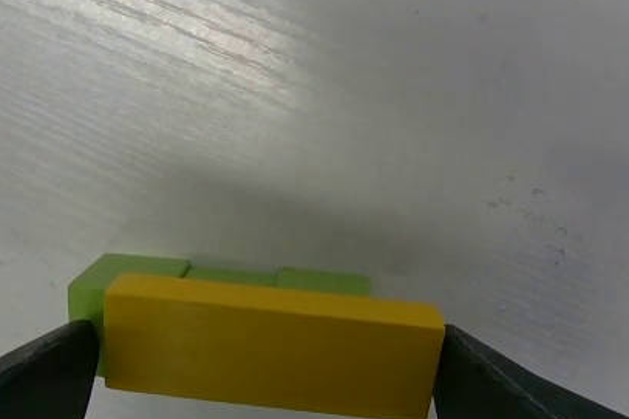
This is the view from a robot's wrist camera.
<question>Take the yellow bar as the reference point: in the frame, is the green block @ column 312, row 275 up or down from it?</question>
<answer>up</answer>
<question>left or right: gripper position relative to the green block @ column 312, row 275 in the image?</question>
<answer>left</answer>
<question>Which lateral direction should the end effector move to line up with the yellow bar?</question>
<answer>right</answer>
